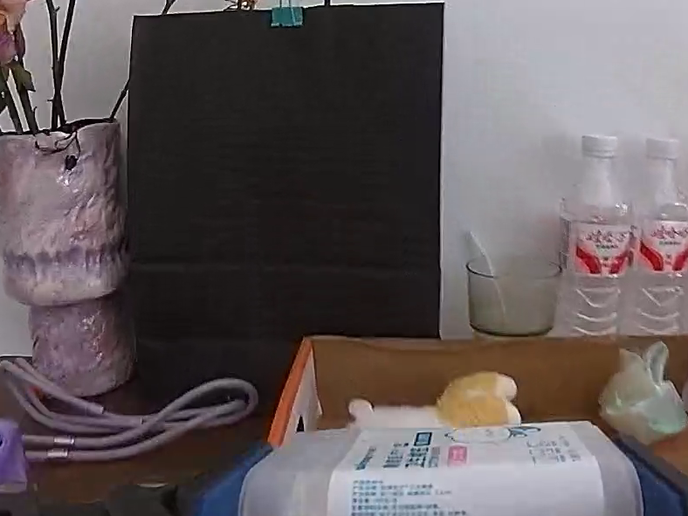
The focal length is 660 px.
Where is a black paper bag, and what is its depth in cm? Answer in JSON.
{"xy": [281, 152], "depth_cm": 46.7}
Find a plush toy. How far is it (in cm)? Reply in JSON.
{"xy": [476, 401], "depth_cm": 42.4}
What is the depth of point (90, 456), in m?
0.420
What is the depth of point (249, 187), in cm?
47.2
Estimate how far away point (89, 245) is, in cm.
48.1
